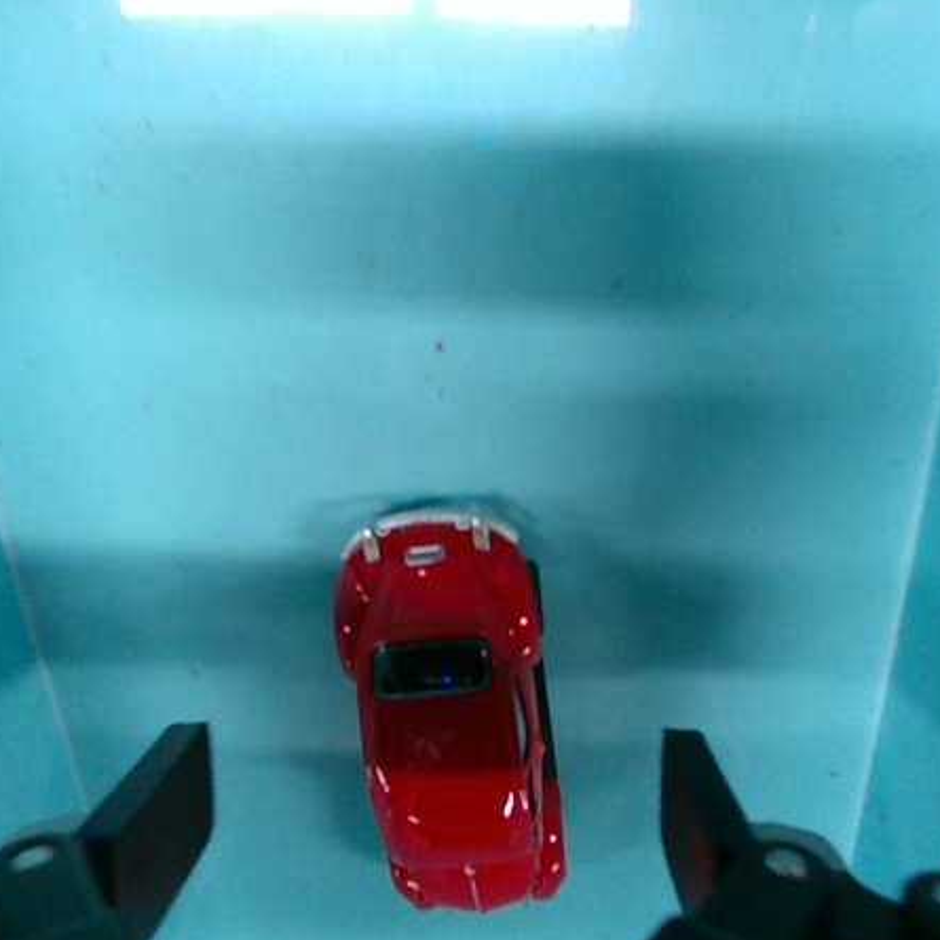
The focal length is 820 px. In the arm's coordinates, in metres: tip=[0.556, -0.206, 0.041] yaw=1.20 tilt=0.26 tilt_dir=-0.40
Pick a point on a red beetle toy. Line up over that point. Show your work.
Red beetle toy: pixel (444, 727)
Where the gripper would land: (443, 749)
Error right in the picture ≈ 0.000 m
Error up in the picture ≈ 0.004 m
Picture right, in the arm's axes = (cos(yaw), sin(yaw)) = (cos(1.20), sin(1.20)) = (0.362, 0.932)
Picture up, in the arm's axes = (-sin(yaw), cos(yaw)) = (-0.932, 0.362)
Move = error right × picture right + error up × picture up = 0.000 × (0.362, 0.932) + 0.004 × (-0.932, 0.362) = (-0.004, 0.001) m
Target = tip + move = (0.556, -0.206) + (-0.004, 0.001) = (0.552, -0.205) m
Distance to move = √((-0.004)² + 0.001²) = 0.004 m
Already lined up (within 0.02 m)? 0.004 < 0.02, so yes
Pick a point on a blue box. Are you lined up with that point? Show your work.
Blue box: pixel (450, 265)
Where the gripper would land: (443, 749)
Error right in the picture ≈ 0.002 m
Error up in the picture ≈ 0.091 m
Picture right, in the arm's axes = (cos(yaw), sin(yaw)) = (cos(1.20), sin(1.20)) = (0.362, 0.932)
Picture up, in the arm's axes = (-sin(yaw), cos(yaw)) = (-0.932, 0.362)
Move = error right × picture right + error up × picture up = 0.002 × (0.362, 0.932) + 0.091 × (-0.932, 0.362) = (-0.084, 0.035) m
Target = tip + move = (0.556, -0.206) + (-0.084, 0.035) = (0.472, -0.171) m
Distance to move = √((-0.084)² + 0.035²) = 0.091 m
Lined up (within 0.02 m)? 0.091 ≥ 0.02, so no
